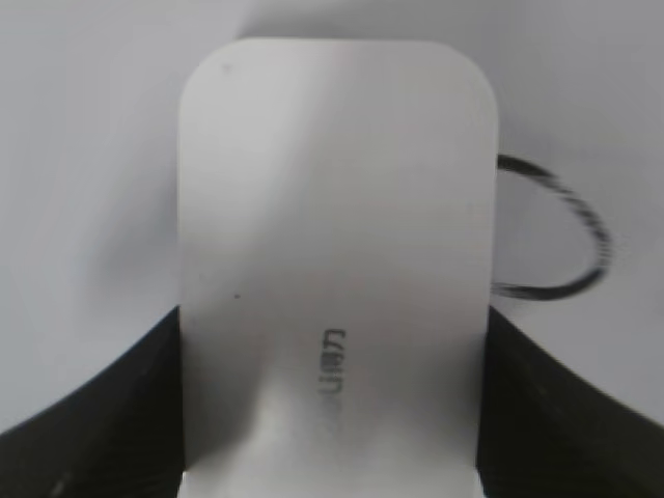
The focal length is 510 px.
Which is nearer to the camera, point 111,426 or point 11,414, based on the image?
point 111,426

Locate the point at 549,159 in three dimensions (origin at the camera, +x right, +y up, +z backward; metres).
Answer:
(0.054, 0.018, -0.128)

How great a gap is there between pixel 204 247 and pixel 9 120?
72 mm

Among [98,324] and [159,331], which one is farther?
[98,324]

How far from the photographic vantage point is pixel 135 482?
77 mm

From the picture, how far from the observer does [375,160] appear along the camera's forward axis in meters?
0.092

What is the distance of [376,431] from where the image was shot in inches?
3.98

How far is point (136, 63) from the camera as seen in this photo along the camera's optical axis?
0.125 metres

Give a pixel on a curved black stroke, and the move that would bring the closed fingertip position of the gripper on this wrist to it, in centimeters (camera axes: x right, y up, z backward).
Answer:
[585,283], offset (6.7, 1.1, -1.2)

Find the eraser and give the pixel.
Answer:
(332,208)

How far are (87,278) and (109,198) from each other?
0.89 inches

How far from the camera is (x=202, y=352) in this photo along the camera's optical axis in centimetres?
9.8

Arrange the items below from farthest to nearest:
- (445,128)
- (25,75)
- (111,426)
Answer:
(25,75)
(445,128)
(111,426)

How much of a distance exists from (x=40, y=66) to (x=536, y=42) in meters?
0.120

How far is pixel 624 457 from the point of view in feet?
0.210

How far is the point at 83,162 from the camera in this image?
130 mm

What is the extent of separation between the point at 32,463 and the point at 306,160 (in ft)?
0.196

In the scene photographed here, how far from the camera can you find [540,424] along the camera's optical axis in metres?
0.079

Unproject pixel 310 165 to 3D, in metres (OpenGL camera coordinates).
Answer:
(-0.004, 0.012, -0.092)
